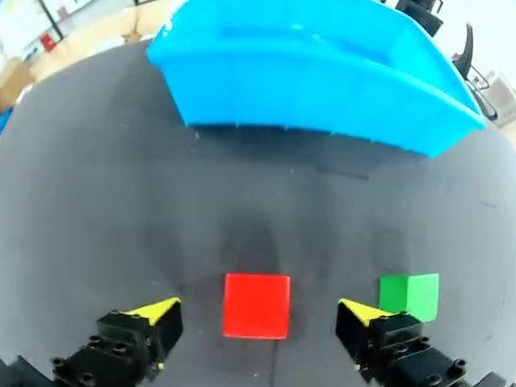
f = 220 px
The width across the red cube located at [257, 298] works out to 0.029m.
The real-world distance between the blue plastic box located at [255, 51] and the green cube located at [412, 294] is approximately 0.150m.
